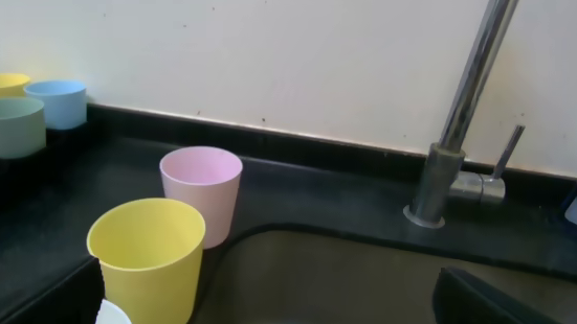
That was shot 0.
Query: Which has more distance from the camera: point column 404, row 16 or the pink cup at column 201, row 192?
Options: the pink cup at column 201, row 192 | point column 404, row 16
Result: point column 404, row 16
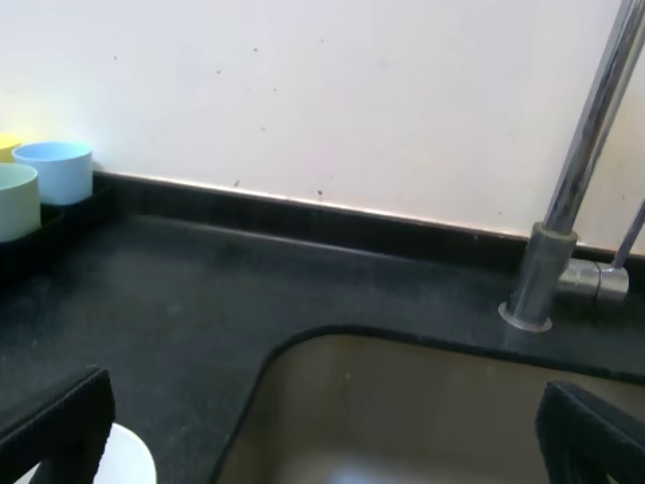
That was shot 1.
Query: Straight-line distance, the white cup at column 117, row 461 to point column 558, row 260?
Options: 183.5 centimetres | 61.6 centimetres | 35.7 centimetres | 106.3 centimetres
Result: 35.7 centimetres
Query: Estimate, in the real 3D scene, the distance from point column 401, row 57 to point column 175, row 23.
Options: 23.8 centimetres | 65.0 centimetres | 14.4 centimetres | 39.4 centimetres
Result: 23.8 centimetres
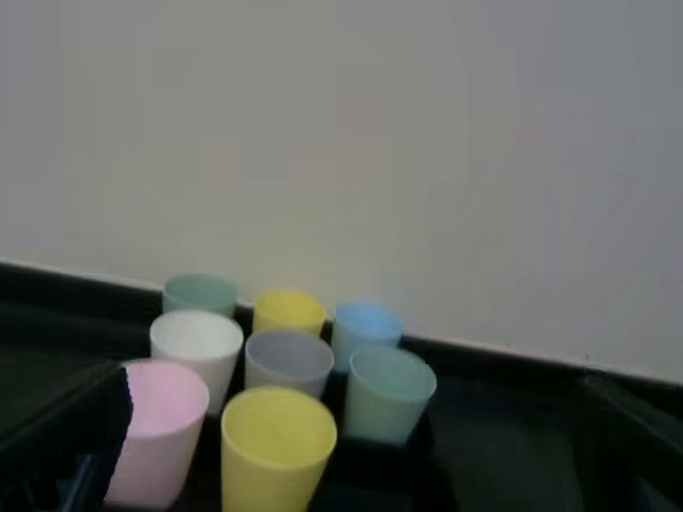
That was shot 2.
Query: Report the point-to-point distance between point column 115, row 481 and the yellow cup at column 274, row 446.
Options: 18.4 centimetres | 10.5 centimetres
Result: 10.5 centimetres
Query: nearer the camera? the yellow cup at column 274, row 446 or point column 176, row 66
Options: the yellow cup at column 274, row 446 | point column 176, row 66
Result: the yellow cup at column 274, row 446
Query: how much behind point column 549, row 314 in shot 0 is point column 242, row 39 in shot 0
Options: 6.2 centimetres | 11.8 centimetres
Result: 11.8 centimetres
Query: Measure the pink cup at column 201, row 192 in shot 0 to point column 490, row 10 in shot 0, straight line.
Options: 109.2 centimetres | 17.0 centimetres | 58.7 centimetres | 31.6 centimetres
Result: 31.6 centimetres
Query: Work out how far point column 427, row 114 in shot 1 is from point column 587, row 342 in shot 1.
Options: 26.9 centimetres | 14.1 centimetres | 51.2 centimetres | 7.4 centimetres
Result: 26.9 centimetres
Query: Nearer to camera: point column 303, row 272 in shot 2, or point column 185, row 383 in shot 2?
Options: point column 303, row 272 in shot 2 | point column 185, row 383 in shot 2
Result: point column 185, row 383 in shot 2
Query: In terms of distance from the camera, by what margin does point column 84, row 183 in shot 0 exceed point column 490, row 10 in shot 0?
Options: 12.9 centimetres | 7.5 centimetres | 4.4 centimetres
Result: 7.5 centimetres
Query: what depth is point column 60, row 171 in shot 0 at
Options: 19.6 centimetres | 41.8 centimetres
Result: 41.8 centimetres
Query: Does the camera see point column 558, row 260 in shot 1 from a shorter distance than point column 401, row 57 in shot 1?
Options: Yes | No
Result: Yes
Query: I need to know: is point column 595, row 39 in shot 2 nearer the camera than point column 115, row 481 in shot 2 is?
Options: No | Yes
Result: No
